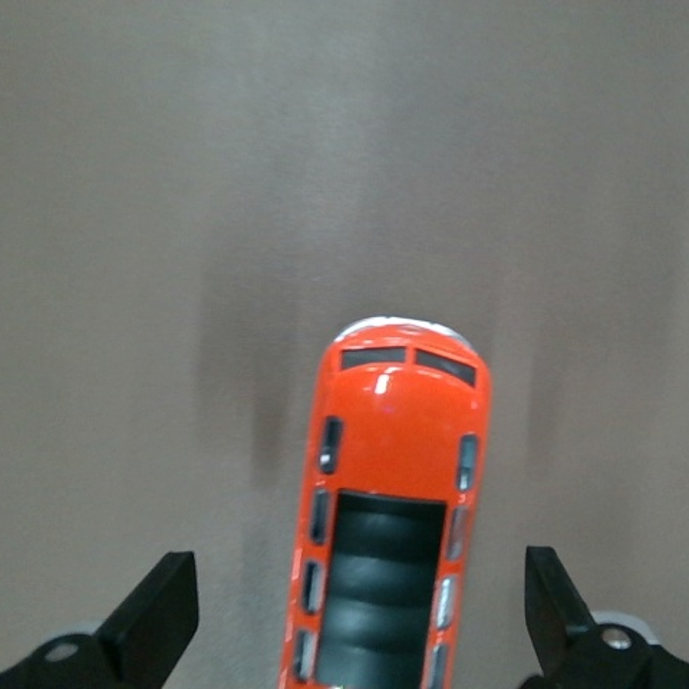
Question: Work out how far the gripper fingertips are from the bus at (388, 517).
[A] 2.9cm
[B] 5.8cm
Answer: [A] 2.9cm

